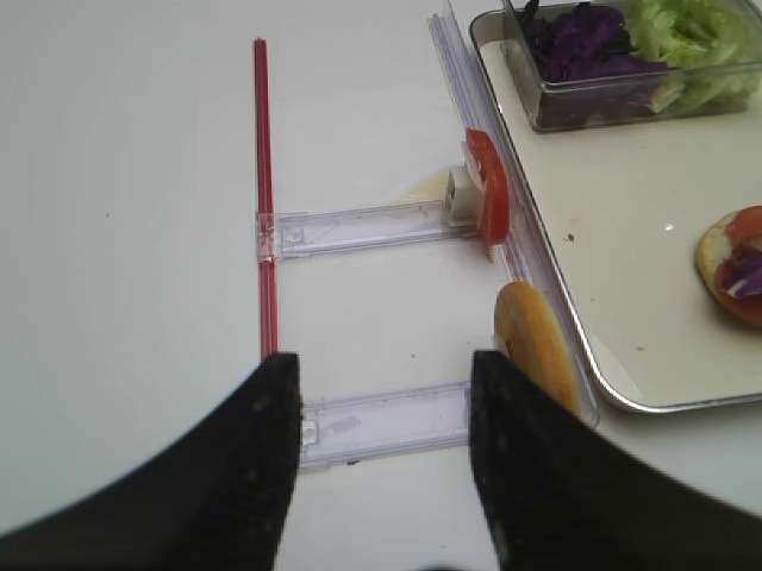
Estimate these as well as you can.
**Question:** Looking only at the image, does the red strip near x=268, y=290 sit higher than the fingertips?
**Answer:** yes

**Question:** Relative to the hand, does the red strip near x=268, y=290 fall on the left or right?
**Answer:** left

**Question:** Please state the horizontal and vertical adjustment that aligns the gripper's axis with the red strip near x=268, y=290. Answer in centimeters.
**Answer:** 7.3 cm to the left, 9.0 cm down

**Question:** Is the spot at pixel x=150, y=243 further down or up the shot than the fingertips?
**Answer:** up

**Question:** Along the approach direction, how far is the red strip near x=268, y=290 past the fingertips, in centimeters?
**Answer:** about 24.8 cm

